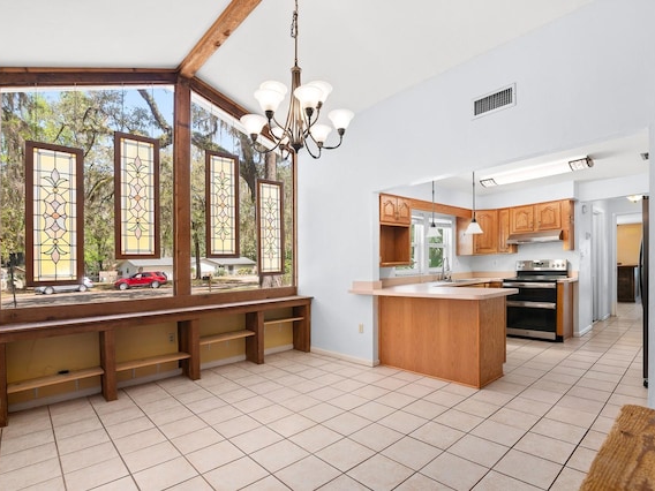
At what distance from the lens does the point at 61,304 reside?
11.5ft

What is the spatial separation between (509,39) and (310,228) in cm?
309

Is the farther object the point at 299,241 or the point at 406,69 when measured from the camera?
the point at 299,241

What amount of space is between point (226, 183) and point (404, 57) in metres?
2.47

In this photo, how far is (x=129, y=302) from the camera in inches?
153

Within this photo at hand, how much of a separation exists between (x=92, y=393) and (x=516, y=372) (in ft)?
14.2

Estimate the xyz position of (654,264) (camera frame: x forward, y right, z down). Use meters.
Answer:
(2.37, 2.14, 0.12)

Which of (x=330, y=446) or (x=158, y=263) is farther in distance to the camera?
(x=158, y=263)

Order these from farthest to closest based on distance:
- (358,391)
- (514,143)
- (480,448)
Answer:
1. (358,391)
2. (514,143)
3. (480,448)

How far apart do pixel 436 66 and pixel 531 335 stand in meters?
4.27

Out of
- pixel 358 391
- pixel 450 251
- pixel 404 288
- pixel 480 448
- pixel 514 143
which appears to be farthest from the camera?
pixel 450 251

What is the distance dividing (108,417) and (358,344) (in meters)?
2.58

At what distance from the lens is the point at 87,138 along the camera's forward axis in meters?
3.70

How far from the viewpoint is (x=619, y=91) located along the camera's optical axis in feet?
8.16

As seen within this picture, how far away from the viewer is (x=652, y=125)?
236 cm

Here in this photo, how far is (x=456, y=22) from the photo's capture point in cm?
300

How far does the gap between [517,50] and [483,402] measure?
9.74ft

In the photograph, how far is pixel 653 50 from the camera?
235 cm

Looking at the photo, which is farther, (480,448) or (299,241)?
(299,241)

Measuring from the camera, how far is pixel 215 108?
465 centimetres

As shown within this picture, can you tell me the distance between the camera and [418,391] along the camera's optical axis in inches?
138

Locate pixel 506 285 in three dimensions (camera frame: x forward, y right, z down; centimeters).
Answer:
(590, 289, 64)

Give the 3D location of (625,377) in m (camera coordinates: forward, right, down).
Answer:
(3.69, 3.03, 1.34)
